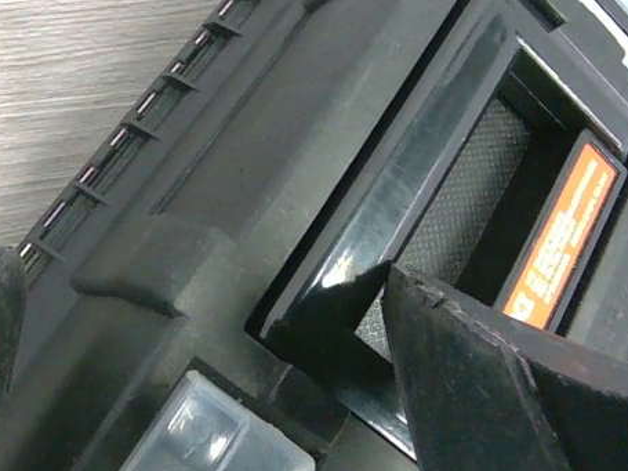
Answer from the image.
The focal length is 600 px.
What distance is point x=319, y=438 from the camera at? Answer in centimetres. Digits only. 14.1
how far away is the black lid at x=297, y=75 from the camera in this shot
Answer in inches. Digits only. 6.2
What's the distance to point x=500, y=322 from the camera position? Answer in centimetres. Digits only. 10.8
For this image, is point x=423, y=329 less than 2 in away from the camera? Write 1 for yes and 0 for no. 0
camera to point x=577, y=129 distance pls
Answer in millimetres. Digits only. 186
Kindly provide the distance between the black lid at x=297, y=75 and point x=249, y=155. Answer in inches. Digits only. 1.1
